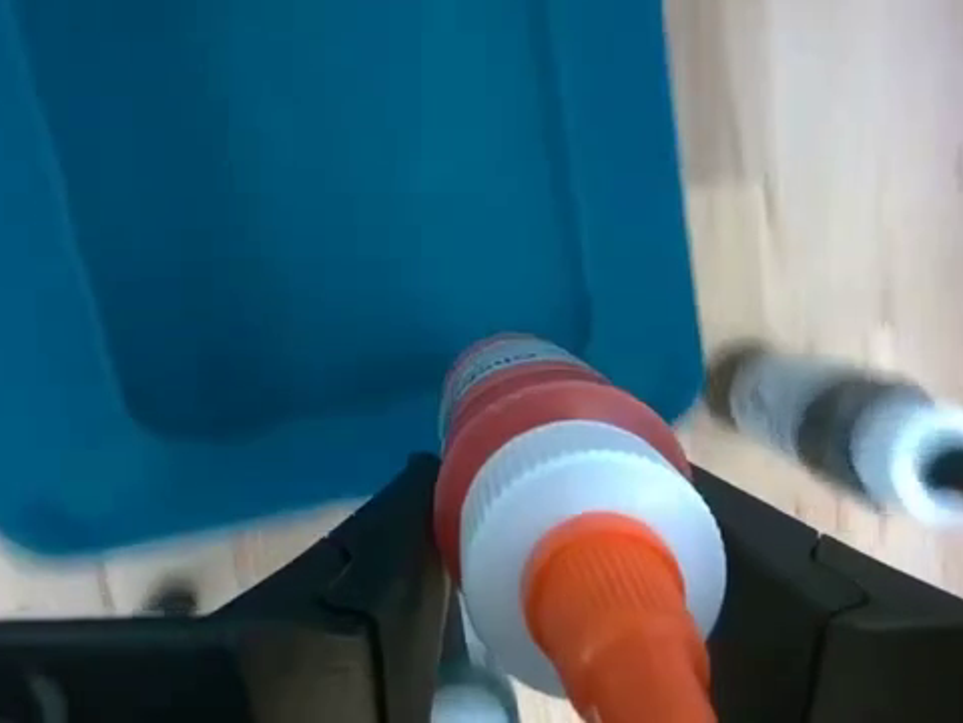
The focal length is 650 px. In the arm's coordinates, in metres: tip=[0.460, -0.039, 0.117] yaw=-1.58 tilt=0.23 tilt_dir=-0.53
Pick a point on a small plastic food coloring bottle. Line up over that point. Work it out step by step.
Small plastic food coloring bottle: pixel (576, 511)
Going straight down, the gripper lands at: (551, 475)
Error right in the image ≈ -0.006 m (measured in the arm's xy plane; from this camera angle, the point appears right of the landing spot)
Error up in the image ≈ 0.010 m (measured in the arm's xy plane; from this camera angle, the point appears below the landing spot)
Image right, in the arm's axes = (cos(yaw), sin(yaw)) = (cos(-1.58), sin(-1.58)) = (-0.009, -1.000)
Image up, in the arm's axes = (-sin(yaw), cos(yaw)) = (1.000, -0.009)
Move = error right × image right + error up × image up = -0.006 × (-0.009, -1.000) + 0.010 × (1.000, -0.009) = (0.010, 0.006) m
Goal = tip + move = (0.460, -0.039) + (0.010, 0.006) = (0.470, -0.033) m
Length of the move = √(0.010² + 0.006²) = 0.012 m
Lined up before moving (within 0.02 m)? 0.012 < 0.02, so yes
